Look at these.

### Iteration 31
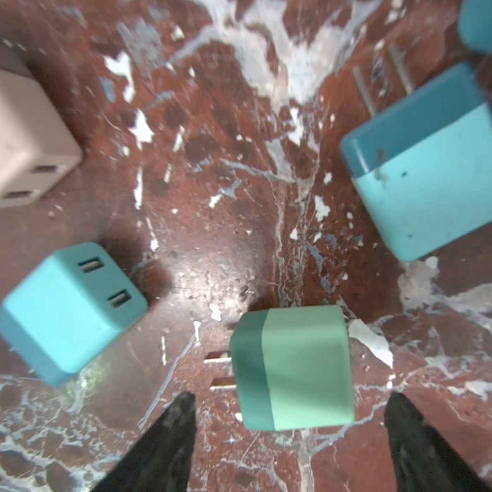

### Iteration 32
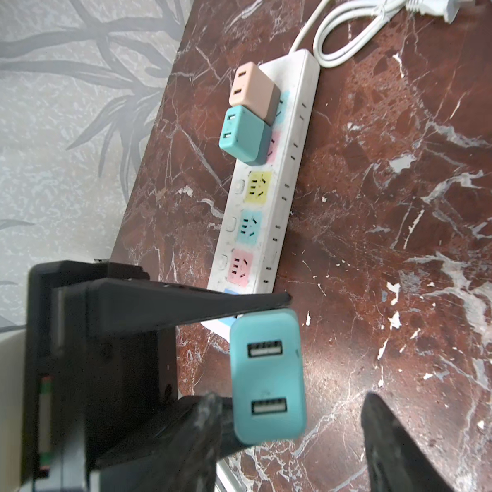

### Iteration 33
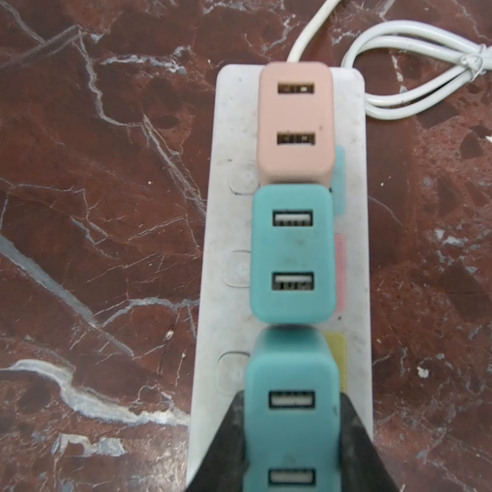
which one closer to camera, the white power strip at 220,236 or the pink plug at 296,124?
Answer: the pink plug
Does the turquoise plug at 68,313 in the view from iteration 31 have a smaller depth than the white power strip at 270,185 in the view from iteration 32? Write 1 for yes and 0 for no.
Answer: 1
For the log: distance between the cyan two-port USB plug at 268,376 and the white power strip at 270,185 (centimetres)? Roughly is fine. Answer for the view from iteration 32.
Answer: ~22 cm
